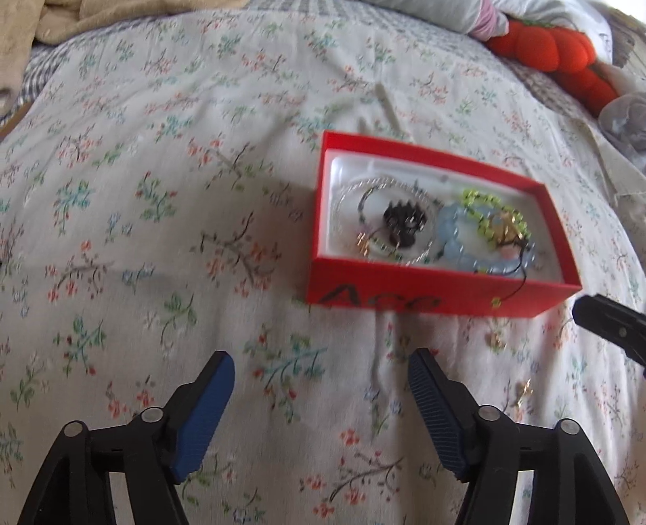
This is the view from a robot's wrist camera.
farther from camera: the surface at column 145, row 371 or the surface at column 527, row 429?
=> surface at column 145, row 371
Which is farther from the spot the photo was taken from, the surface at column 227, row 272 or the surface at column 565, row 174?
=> surface at column 565, row 174
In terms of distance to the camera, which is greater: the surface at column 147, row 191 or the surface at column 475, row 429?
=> surface at column 147, row 191
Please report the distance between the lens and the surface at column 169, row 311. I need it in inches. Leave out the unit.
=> 6.3
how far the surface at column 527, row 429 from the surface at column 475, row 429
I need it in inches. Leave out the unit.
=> 0.6
